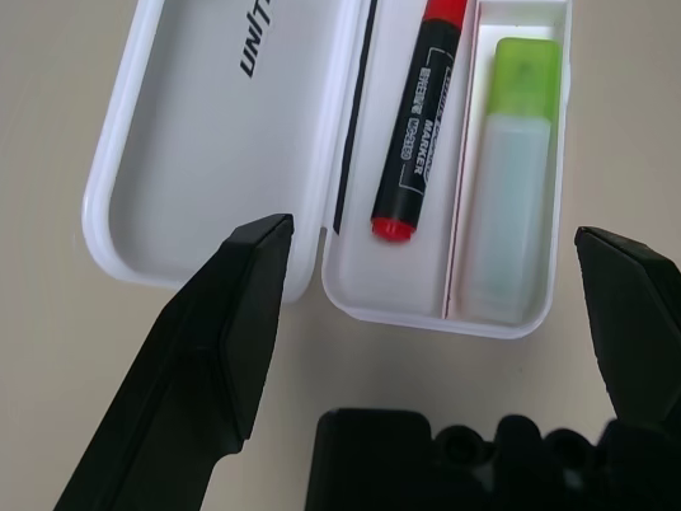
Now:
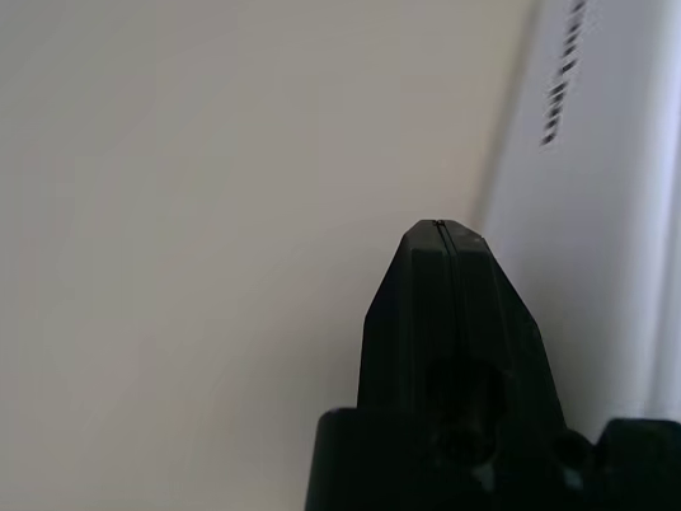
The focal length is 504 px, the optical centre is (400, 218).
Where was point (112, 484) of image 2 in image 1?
[53, 404]
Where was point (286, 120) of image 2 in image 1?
hidden
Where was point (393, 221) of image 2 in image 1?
hidden
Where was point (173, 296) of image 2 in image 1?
[74, 246]
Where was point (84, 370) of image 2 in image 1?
[6, 321]
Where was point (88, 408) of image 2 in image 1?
[17, 351]
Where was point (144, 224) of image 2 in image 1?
[33, 187]
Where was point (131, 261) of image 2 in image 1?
[28, 221]
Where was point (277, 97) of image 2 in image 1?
hidden
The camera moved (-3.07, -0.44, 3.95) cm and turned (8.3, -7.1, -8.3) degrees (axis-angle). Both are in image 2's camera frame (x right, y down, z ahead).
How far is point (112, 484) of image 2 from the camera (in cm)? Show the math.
Same point in image 1: (53, 404)
Lens distortion: small
Without the rotation = (53, 404) rotated by (-8.3, 7.1, 8.3) degrees = (95, 425)
Parallax in y = 425 - 484 = -59 px
Pixels from centre = 425 - 218 = 207 px
Depth = (focal length × move down - pixels from centre × move ahead) / parallax = (504 × (-0.44) - 207 × 3.95) / (-59) = (-221.76 - 817.65) / (-59) = -1039.41 / (-59) = 17.6 cm
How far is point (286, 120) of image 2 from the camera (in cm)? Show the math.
Same point in image 1: hidden, so can't triangulate
Estimated depth ≈ 22.5 cm
